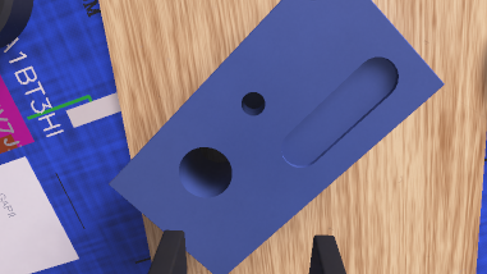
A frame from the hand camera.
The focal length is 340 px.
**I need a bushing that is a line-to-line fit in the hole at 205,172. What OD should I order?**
3.0 centimetres

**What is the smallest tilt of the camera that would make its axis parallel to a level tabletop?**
76 degrees

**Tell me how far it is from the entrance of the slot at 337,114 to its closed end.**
0.3 centimetres

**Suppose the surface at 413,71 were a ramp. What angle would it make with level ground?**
0 degrees

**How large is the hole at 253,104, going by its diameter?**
1.3 centimetres

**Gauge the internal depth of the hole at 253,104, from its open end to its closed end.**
2.3 centimetres

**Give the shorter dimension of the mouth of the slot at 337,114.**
2.2 centimetres

